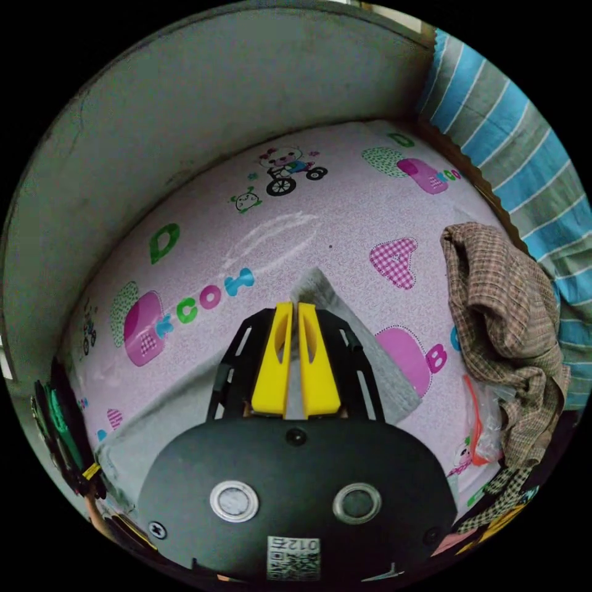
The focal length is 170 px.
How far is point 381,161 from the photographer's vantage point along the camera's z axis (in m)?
0.367

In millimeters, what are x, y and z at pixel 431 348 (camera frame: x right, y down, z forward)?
(256, 91, 262)

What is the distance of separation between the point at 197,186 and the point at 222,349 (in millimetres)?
470

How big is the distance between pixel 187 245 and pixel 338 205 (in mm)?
360

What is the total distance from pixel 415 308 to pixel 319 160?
1.433 ft

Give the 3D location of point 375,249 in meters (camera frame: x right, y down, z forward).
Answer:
(0.152, -0.101, 0.311)

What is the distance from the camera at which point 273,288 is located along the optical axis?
0.310 meters

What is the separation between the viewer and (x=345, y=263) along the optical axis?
31.0cm

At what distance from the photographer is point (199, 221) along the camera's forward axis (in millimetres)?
362

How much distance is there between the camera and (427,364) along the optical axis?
25.8 cm

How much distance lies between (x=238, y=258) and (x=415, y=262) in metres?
0.362

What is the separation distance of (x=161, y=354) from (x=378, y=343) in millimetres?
446

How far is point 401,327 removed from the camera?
27.8cm

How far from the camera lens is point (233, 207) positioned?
1.181ft

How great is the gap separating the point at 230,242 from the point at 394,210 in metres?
0.375

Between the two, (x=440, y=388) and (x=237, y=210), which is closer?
(x=440, y=388)

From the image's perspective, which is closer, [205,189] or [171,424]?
[171,424]

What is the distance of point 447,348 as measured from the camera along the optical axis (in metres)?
0.258

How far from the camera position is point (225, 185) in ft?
1.253

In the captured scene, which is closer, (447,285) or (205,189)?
(447,285)

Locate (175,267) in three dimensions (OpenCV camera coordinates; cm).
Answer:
(-28.8, -7.8, 34.1)
